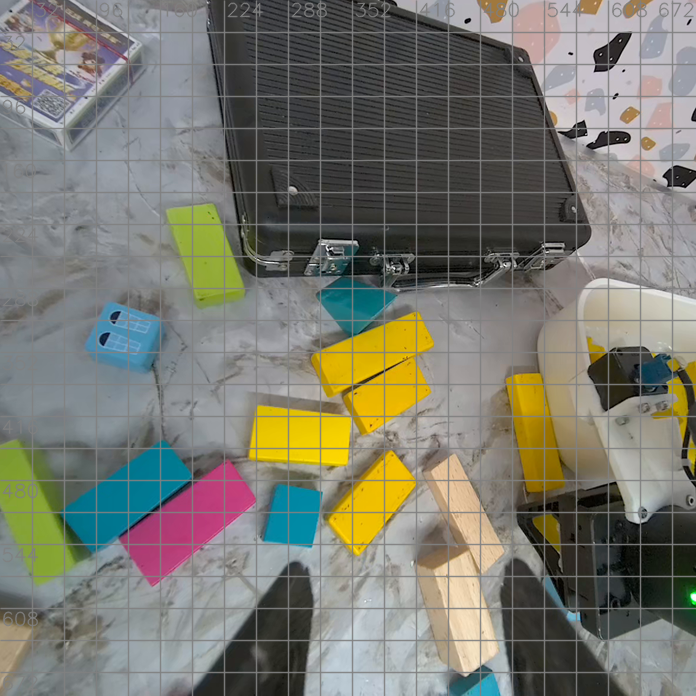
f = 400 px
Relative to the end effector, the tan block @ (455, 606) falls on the right.
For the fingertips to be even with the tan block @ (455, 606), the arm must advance 9 cm.
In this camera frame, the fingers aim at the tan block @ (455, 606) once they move down.
